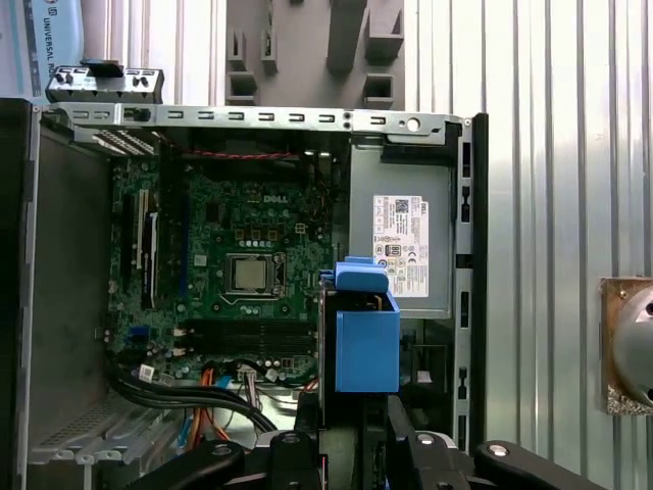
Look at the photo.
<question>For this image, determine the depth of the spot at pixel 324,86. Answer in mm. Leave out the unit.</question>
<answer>464</answer>
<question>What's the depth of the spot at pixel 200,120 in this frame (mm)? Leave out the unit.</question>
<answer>292</answer>
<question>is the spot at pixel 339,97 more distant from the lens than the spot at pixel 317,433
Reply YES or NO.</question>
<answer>YES.</answer>
